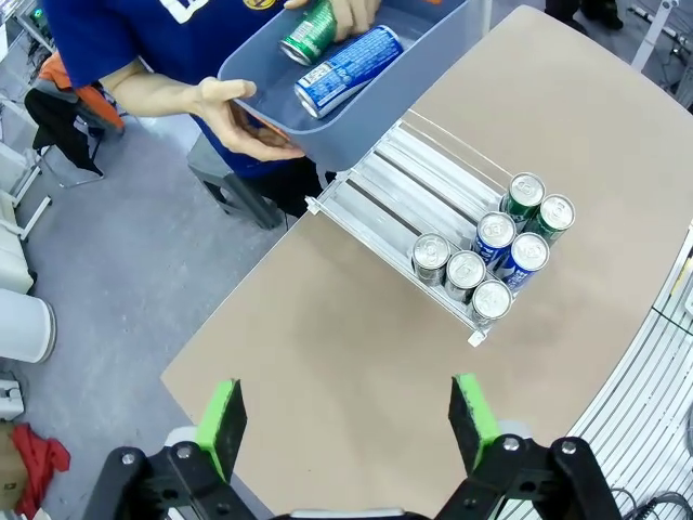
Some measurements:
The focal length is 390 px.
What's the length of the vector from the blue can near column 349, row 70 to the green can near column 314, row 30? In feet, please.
It comes to 0.3ft.
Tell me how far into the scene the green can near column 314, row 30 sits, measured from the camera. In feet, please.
Roughly 1.4ft.
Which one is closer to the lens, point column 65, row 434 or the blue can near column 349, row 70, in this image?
That would be the blue can near column 349, row 70.
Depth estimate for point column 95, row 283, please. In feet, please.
That's 5.9ft.
